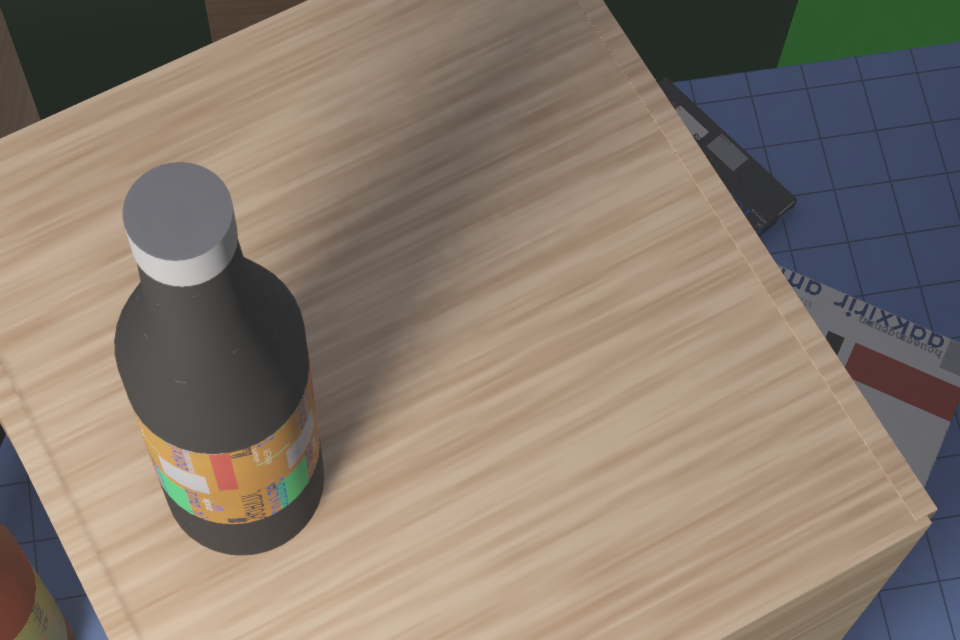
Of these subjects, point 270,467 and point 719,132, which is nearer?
point 270,467

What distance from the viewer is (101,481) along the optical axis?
2.526ft

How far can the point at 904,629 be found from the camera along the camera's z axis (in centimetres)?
129.5

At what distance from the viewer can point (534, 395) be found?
788mm

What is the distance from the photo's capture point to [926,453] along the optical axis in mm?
1270

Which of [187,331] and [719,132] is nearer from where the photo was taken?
[187,331]

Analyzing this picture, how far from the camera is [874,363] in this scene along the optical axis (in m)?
1.292

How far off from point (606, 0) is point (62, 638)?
966 mm

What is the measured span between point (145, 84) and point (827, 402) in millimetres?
303

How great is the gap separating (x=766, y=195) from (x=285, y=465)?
2.507ft

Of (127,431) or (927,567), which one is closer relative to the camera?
(127,431)

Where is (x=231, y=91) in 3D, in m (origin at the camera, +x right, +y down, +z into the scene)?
(-0.101, -0.093, 0.836)

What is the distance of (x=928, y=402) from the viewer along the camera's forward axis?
1.283 meters

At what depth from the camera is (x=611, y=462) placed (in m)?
0.778

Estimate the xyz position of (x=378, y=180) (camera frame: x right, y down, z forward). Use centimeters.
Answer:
(-4.1, -5.6, 82.2)

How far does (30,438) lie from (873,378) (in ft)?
2.169

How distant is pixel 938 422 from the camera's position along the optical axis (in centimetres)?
127.8
